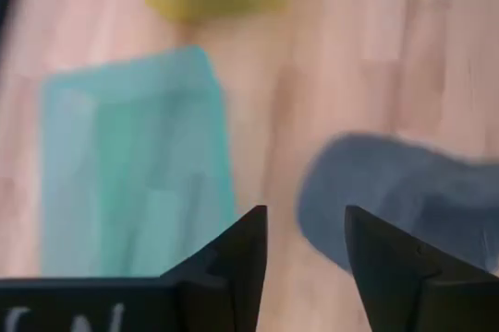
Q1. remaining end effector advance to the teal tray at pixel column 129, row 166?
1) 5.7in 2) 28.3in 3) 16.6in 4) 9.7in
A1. 4

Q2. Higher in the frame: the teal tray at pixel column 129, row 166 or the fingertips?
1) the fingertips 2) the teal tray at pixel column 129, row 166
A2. 2

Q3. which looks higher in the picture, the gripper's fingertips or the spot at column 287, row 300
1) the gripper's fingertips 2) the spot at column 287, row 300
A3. 1

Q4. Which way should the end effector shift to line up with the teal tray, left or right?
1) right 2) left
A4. 2

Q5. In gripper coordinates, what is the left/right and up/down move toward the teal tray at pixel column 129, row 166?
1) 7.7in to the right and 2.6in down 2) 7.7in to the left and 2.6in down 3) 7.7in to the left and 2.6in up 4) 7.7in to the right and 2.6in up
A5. 2

